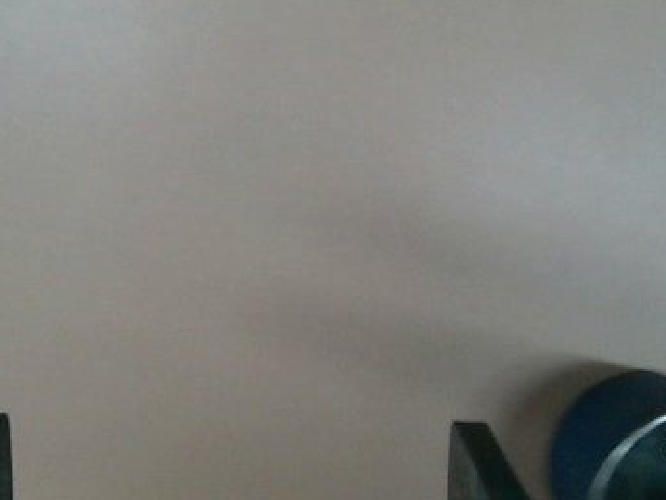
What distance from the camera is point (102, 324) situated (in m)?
0.578

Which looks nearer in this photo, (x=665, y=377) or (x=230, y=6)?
(x=230, y=6)

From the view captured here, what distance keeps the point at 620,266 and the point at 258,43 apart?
347mm

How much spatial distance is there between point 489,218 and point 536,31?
0.152m

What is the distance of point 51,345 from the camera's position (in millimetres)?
575

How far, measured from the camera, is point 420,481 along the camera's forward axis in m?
0.645

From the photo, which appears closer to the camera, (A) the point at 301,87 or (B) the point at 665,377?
(A) the point at 301,87

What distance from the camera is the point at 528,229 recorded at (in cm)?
61.6

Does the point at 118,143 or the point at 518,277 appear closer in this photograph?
the point at 118,143

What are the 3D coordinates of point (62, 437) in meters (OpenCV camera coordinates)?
(-0.215, 0.148, 0.591)

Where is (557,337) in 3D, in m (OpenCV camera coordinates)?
(0.184, 0.071, 0.639)

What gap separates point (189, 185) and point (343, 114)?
0.131m

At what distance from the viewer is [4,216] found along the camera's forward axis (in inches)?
21.66

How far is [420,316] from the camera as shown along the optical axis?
0.617 m

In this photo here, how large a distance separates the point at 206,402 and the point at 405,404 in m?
0.161

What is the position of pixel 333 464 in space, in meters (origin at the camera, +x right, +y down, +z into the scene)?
(-0.001, 0.174, 0.630)

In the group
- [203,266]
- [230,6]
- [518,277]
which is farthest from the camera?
[518,277]

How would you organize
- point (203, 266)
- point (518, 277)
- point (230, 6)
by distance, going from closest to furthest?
point (230, 6) → point (203, 266) → point (518, 277)

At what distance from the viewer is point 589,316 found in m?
0.639

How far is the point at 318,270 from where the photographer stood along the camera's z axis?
59.6 cm

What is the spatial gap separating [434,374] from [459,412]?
0.040 metres

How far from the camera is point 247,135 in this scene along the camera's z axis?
56.6 cm

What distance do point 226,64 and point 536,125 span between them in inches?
9.85
